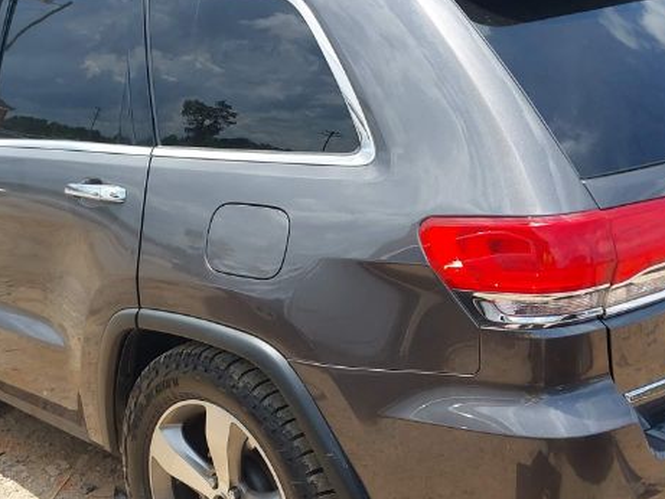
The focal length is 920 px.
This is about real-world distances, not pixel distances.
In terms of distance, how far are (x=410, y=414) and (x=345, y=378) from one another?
0.17m

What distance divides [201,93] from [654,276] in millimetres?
1272

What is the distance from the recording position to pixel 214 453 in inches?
95.4

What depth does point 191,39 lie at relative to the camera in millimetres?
2559

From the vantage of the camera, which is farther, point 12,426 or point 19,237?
point 12,426

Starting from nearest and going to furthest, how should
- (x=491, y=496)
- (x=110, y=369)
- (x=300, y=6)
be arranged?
(x=491, y=496) → (x=300, y=6) → (x=110, y=369)

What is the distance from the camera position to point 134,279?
2.49 m

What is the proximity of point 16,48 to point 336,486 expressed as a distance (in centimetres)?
193

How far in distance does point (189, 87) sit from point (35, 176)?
661 mm

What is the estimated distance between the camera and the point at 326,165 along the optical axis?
2.14 m

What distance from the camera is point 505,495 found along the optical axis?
6.21ft

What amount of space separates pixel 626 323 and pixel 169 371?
120cm

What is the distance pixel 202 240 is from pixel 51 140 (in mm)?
884

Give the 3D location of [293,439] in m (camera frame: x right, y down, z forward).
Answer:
(-0.09, 0.45, 2.18)

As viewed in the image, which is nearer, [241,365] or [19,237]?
[241,365]

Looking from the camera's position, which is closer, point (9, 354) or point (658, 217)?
point (658, 217)

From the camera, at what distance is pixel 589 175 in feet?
6.28

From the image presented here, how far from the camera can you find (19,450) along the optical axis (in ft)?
12.3

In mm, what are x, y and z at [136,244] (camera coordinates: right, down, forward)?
(-533, -13, 2481)

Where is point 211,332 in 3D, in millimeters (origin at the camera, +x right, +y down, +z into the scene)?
(-303, 207, 2278)

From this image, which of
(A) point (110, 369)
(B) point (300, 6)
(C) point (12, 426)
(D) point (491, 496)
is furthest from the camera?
(C) point (12, 426)

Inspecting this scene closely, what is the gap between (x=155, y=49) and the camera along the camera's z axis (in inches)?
104

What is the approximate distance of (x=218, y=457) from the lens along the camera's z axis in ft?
7.92
